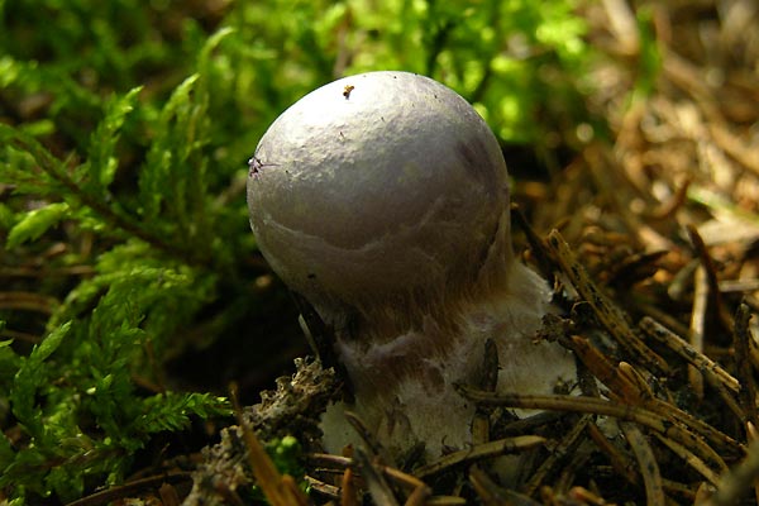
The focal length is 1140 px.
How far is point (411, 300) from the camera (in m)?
0.127
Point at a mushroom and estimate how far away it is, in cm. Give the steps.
Position in the image: (400, 253)
Edge pixels: (332, 82), (468, 443)
Span in the image = sqrt((468 - 332)^2 + (443 - 82)^2) = 386 px
Physical span: about 4.2 cm
Distance = focal length * physical span / span in the image = 1140 * 4.2 / 386 = 12.4 cm
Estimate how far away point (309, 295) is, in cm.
13.0
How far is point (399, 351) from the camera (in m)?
0.129
